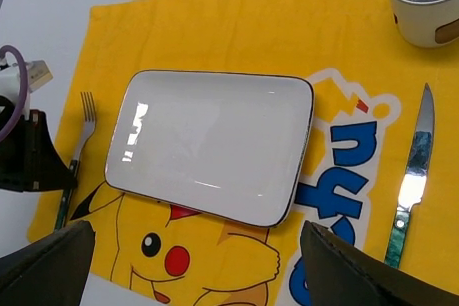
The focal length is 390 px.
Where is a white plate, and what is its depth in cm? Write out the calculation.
Location: (205, 142)
Endpoints: (192, 208), (226, 73)
Size in the image = √((226 - 192)² + (208 - 73)²) = 139 px
Actual size ≈ 15.5 cm
Depth = focal length · actual size / size in the image = 390 · 15.5 / 139 = 43.5 cm
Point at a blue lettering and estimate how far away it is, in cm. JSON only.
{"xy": [360, 132], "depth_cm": 37.9}
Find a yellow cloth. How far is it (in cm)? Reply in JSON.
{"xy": [327, 32], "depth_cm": 41.4}
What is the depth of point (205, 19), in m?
0.498
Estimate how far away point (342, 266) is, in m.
0.103
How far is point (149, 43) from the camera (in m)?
0.540
